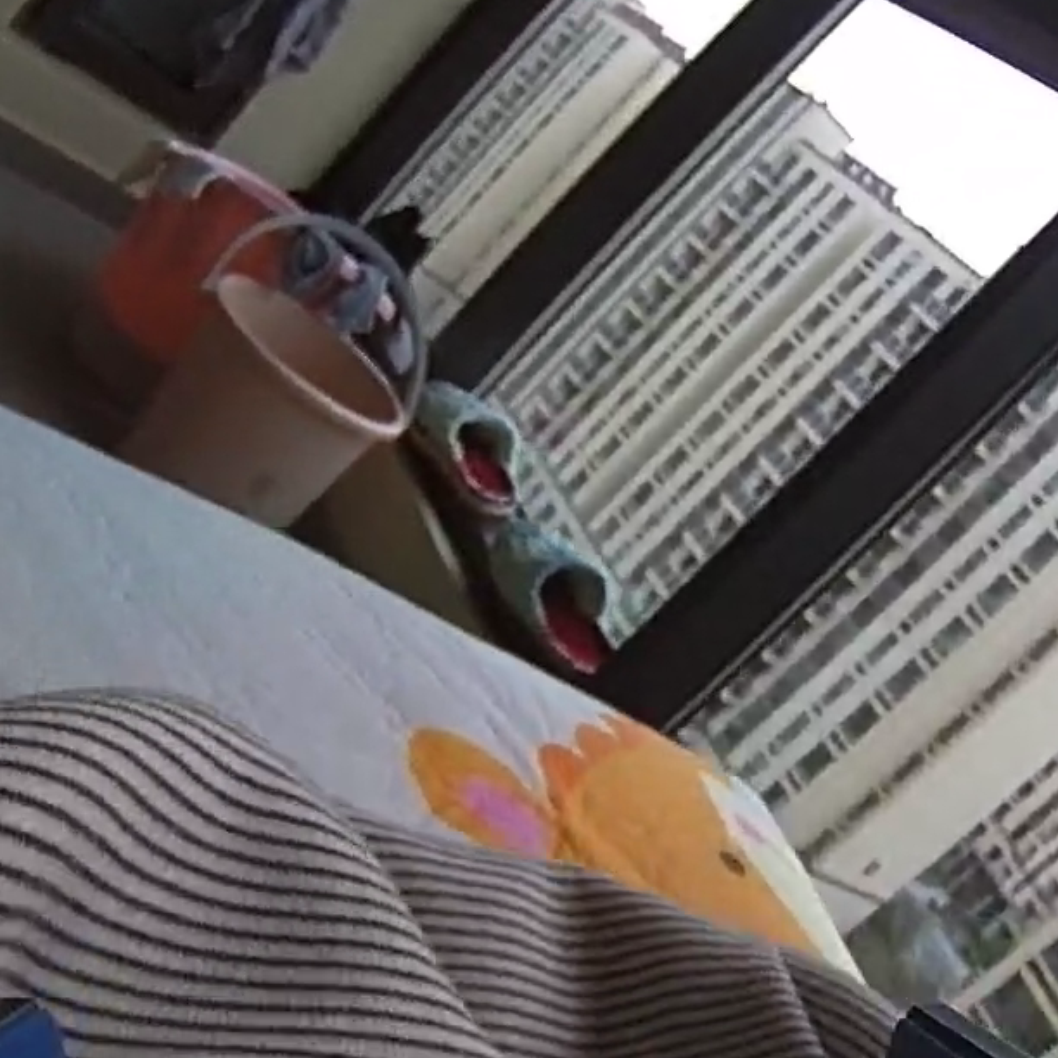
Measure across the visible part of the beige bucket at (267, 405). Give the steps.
Physical span ≈ 23.8 cm
Edge pixels: (178, 361), (352, 461)
Apparent span = √((352 - 178)² + (461 - 361)²) = 201 px
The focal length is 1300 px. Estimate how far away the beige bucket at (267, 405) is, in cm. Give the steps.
Distance from the camera = focal length · physical span / apparent span = 1300 · 23.8 / 201 = 153.9 cm
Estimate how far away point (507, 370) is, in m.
1.777
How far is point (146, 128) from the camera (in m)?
2.077
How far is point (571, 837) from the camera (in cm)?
42.0
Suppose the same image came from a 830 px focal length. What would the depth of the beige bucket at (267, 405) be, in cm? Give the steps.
Distance from the camera = focal length · physical span / apparent span = 830 · 23.8 / 201 = 98.3 cm
